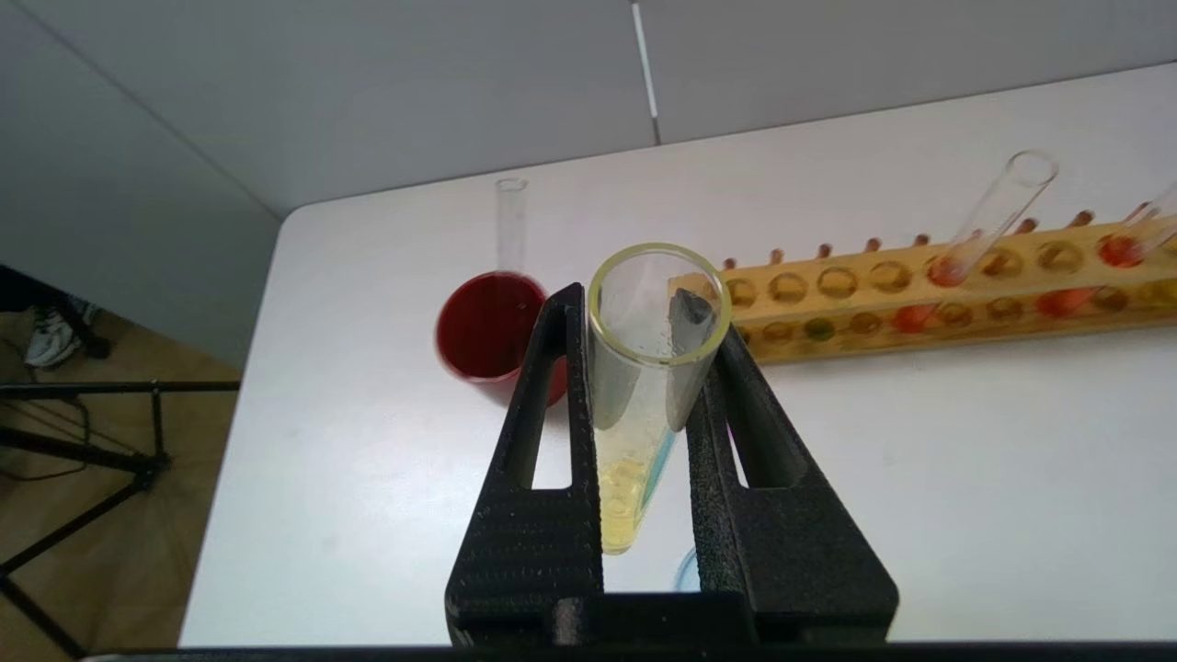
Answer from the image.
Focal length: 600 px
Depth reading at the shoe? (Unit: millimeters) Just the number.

1682

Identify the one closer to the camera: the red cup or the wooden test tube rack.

wooden test tube rack

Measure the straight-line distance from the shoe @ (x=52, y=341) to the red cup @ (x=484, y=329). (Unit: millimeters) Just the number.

1898

